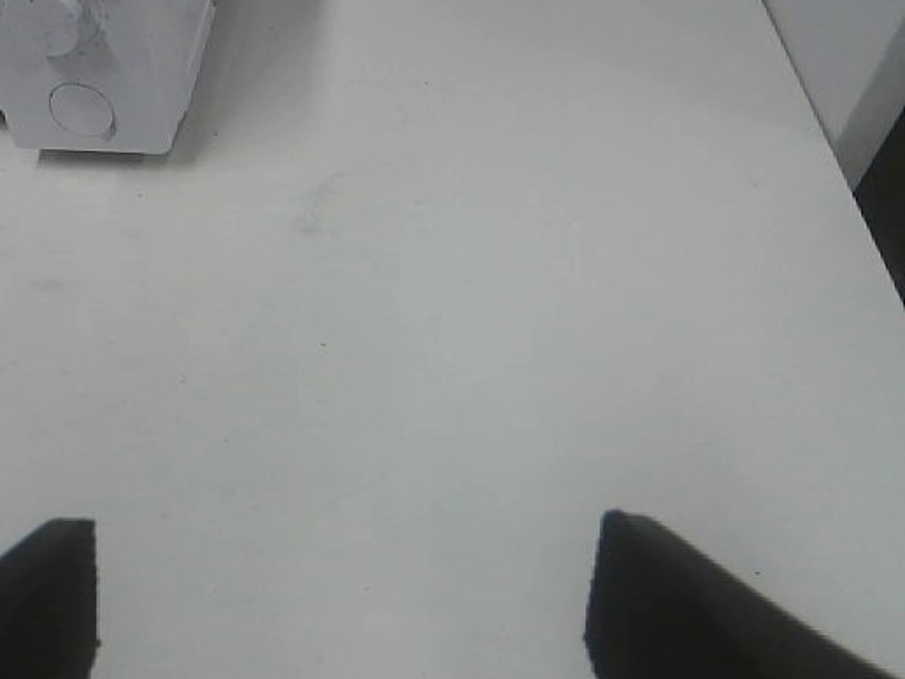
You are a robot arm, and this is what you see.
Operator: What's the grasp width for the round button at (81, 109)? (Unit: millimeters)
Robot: 36 millimeters
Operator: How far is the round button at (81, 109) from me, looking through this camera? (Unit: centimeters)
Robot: 49.1 centimeters
